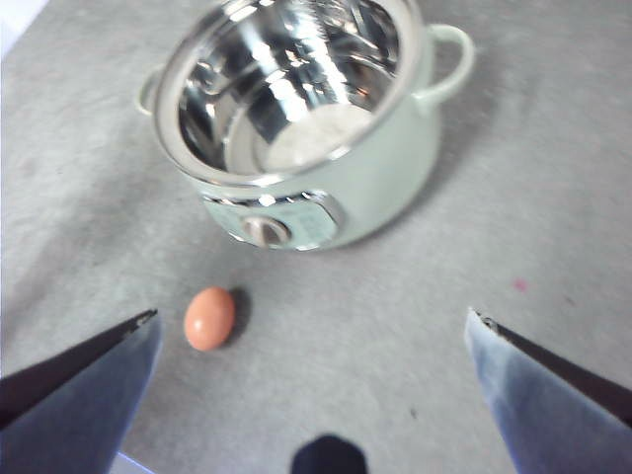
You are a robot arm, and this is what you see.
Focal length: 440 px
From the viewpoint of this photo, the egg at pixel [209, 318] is 0.40 m away.
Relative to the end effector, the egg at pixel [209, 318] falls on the left.
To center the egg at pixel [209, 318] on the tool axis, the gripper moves 0.10 m left and 0.14 m down.
